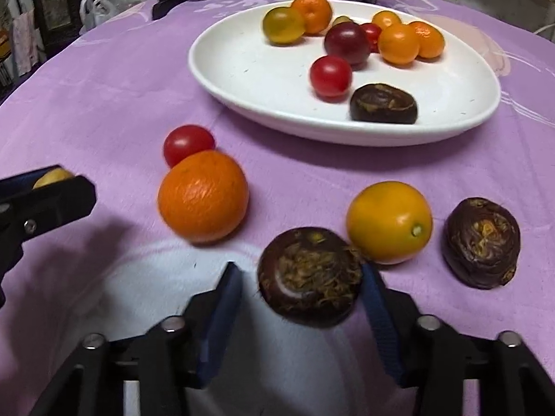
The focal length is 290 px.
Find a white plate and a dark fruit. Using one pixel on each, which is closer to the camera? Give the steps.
White plate: at (258, 78), depth ~ 21.3 cm
Dark fruit: at (310, 273), depth ~ 10.5 cm
Comparison: 10.5 < 21.3
Answer: dark fruit
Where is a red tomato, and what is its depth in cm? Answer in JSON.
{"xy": [187, 139], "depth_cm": 14.6}
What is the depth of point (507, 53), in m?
0.27
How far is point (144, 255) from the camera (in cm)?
12.9
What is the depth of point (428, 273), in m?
0.12
